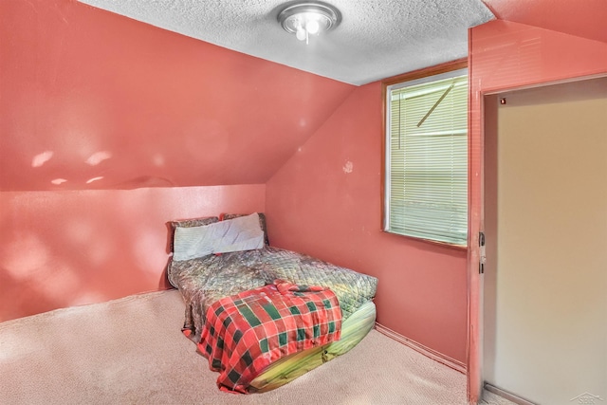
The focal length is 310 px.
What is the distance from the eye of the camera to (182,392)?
1.91 meters

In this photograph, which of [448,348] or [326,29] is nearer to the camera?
[326,29]

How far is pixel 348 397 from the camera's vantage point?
1891 millimetres

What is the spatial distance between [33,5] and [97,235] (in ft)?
7.21

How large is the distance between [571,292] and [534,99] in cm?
106

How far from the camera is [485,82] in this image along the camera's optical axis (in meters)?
1.72

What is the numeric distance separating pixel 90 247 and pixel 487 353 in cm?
346

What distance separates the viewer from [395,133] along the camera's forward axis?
264 cm

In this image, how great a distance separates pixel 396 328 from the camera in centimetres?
263

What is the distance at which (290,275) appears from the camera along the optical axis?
2.73 m

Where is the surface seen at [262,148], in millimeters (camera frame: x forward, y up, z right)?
(3393, 584, -446)

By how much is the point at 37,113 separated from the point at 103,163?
74cm

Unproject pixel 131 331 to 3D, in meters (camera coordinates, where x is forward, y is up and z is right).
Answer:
(2.64, -1.08, -1.44)

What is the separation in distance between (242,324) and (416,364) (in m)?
1.31

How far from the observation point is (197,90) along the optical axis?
235cm

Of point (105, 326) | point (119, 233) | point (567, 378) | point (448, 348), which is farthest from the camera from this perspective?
point (119, 233)

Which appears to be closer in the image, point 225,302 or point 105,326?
point 225,302

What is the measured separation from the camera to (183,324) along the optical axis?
2734mm

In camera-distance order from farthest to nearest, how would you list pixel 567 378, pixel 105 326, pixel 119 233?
pixel 119 233, pixel 105 326, pixel 567 378

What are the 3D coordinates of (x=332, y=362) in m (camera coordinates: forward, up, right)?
(2.24, -1.14, 0.21)

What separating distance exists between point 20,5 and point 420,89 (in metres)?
2.44

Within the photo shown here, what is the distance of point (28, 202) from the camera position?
2.77m
